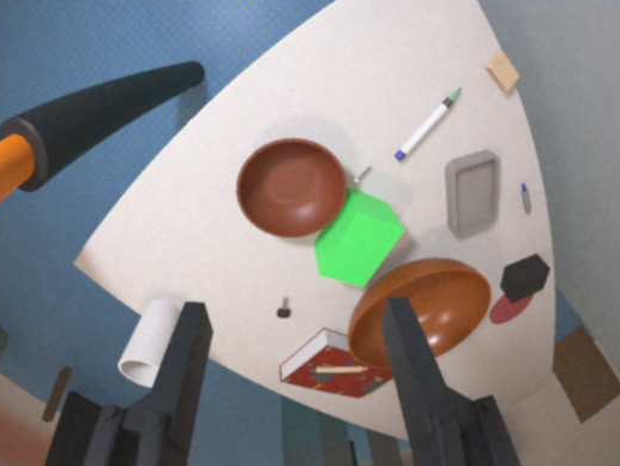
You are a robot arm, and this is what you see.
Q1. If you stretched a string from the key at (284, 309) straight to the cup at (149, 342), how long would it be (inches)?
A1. 6.9 in.

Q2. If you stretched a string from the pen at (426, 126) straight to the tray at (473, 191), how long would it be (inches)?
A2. 4.2 in.

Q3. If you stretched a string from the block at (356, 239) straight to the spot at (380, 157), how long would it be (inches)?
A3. 3.3 in.

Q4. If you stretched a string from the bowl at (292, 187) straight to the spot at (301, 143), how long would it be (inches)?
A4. 2.1 in.

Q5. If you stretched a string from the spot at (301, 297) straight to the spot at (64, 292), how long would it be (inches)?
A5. 69.2 in.

